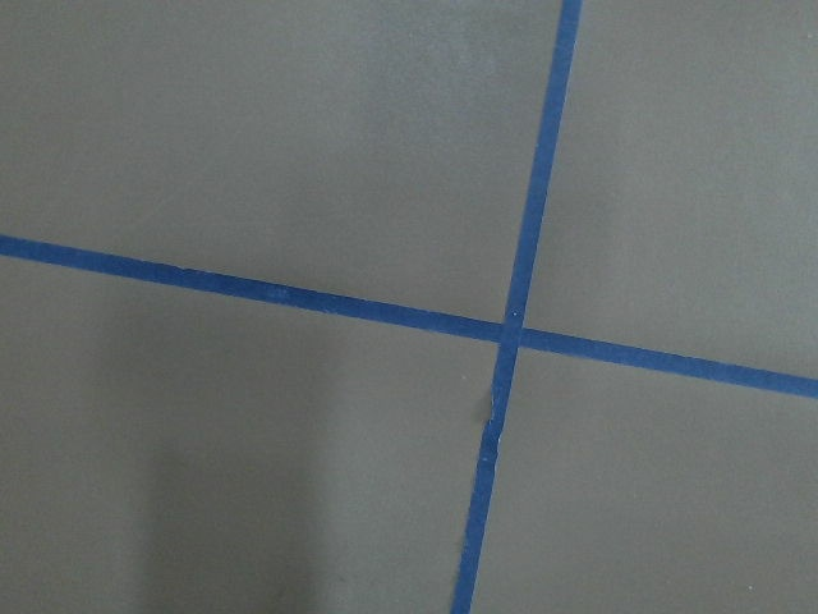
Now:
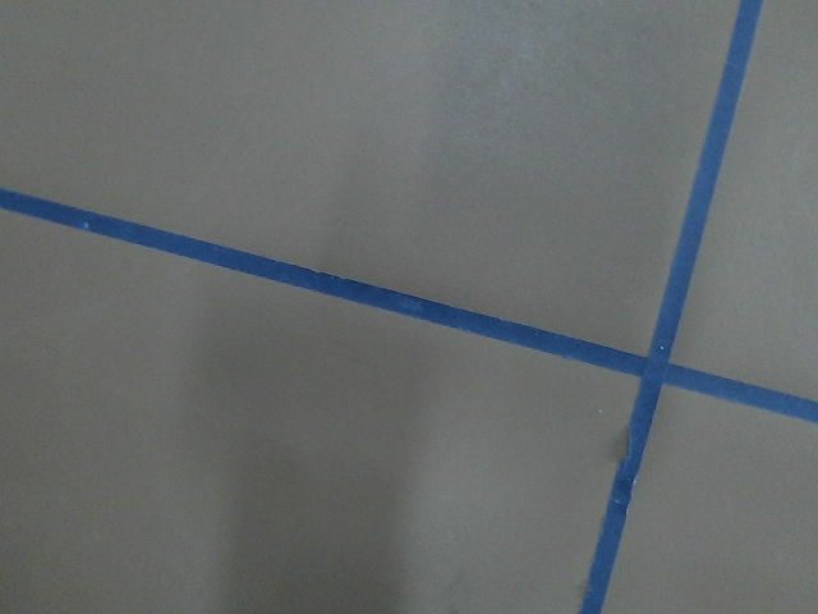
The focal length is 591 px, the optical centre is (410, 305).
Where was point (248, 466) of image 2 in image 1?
[132, 461]
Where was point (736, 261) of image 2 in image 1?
[576, 230]
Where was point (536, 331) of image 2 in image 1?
[399, 309]
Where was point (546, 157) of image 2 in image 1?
[397, 144]
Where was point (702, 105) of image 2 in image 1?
[535, 88]
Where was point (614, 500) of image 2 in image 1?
[482, 459]
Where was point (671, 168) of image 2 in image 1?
[512, 148]
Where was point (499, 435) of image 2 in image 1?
[372, 409]
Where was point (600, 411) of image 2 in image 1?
[463, 377]
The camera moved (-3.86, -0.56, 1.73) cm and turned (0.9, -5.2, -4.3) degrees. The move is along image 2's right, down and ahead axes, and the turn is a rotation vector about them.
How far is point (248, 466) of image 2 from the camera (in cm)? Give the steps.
Match in image 1: (132, 461)
Lens distortion: small
With the camera's turn undone = (132, 461) rotated by (-0.9, 5.2, 4.3) degrees = (183, 446)
Shift in x = 183 - 248 = -65 px
Pixels from centre = 183 - 410 = -227 px
Depth = (focal length · move right - pixels from centre · move ahead) / shift = (591 · (-3.86) - (-227) · 1.73) / (-65) = (-2281.26 - (-392.71)) / (-65) = -1888.55 / (-65) = 29.1 cm
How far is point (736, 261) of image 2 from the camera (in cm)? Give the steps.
Match in image 1: (576, 230)
Lens distortion: small
With the camera's turn undone = (576, 230) rotated by (-0.9, 5.2, 4.3) degrees = (640, 252)
Shift in x = 640 - 736 = -96 px
Pixels from centre = 640 - 410 = 230 px
Depth = (focal length · move right - pixels from centre · move ahead) / shift = (591 · (-3.86) - 230 · 1.73) / (-96) = (-2281.26 - 397.9) / (-96) = -2679.16 / (-96) = 27.9 cm
